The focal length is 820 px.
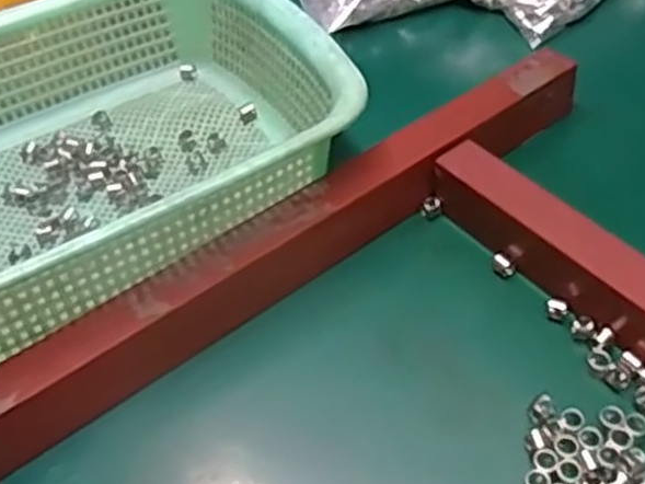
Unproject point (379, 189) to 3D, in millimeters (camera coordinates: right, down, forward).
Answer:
(30, -28, 432)

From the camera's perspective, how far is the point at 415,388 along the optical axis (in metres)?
0.391

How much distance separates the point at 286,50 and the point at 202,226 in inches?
5.42

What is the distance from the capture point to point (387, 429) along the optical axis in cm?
37.8

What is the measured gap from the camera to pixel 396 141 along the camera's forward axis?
0.446 m

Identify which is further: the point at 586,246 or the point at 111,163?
the point at 111,163

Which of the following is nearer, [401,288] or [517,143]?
[401,288]

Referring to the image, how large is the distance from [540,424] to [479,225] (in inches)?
5.30

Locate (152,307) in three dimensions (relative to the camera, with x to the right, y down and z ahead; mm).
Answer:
(-76, 28, 385)

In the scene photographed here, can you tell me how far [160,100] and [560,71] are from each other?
25.9 centimetres

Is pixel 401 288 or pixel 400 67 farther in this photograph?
pixel 400 67

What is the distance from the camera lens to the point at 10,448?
0.370 meters

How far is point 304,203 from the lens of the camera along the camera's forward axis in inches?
16.66

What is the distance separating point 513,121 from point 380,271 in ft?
0.413

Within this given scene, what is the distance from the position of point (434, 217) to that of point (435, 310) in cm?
6.2

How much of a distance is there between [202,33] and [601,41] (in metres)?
0.291

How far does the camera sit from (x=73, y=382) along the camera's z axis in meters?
0.370

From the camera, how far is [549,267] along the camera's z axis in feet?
1.364

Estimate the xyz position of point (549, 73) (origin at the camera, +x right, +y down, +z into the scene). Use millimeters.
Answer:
(136, -100, 476)

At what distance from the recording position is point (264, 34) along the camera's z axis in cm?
49.8

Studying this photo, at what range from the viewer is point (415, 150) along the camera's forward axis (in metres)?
0.441

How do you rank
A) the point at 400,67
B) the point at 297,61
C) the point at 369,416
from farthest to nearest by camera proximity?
the point at 400,67 → the point at 297,61 → the point at 369,416

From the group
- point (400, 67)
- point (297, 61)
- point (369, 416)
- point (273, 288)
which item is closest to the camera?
point (369, 416)
